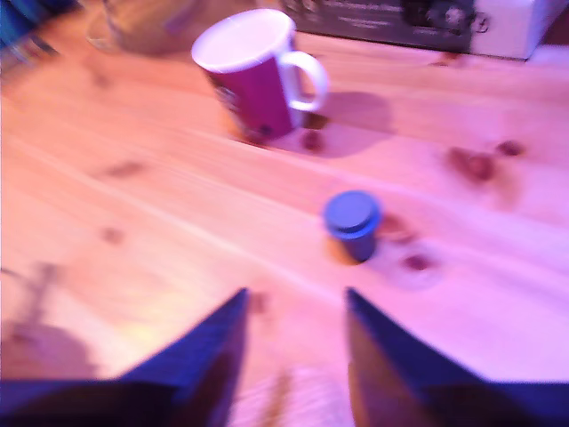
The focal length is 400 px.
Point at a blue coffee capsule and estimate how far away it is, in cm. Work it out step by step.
Pixel: (352, 213)
Edges: (334, 196), (375, 242)
Apparent span = √((375 − 334)² + (242 − 196)²) = 62 px
Physical span ≈ 3.9 cm
Depth = focal length × physical span ÷ apparent span = 400 × 3.9 ÷ 62 = 25.2 cm
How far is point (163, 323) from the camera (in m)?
0.282
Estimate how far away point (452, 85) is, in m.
0.356
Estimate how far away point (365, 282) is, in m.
0.260
